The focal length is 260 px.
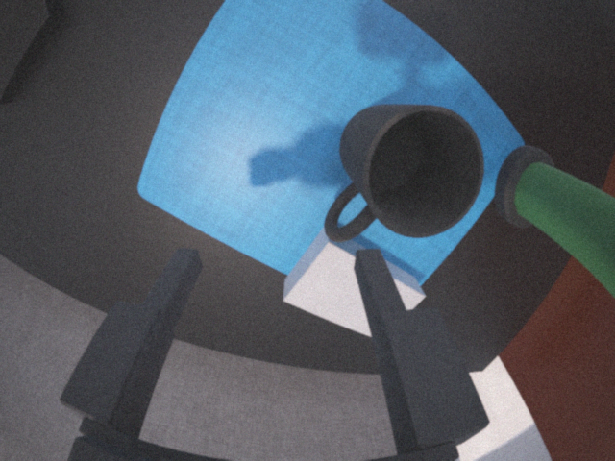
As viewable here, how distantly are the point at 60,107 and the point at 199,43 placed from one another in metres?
0.18

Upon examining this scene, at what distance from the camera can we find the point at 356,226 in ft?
0.49

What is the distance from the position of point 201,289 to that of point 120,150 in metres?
0.17

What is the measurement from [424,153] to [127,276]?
0.34 meters

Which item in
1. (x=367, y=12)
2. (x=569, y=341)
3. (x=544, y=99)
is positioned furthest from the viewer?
(x=569, y=341)

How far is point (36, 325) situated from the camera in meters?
0.35

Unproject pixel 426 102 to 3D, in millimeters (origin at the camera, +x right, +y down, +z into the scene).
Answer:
(100, -108, 185)

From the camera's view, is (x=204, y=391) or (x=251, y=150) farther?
(x=204, y=391)

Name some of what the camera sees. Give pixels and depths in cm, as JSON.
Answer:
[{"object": "mug", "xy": [407, 170], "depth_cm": 20.8}, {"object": "box", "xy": [336, 283], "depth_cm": 22.2}]

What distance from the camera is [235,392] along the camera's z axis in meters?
0.47

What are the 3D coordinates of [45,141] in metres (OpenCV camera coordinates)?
(-0.302, -0.102, 0.177)

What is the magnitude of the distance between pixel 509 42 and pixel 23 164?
22.70 inches

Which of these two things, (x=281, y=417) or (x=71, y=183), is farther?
(x=281, y=417)

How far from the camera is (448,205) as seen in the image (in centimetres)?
15.2

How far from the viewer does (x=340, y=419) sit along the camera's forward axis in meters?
0.47

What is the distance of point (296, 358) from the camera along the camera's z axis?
1.060ft

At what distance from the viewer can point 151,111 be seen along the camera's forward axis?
7.13 inches

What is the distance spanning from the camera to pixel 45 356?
1.027 ft
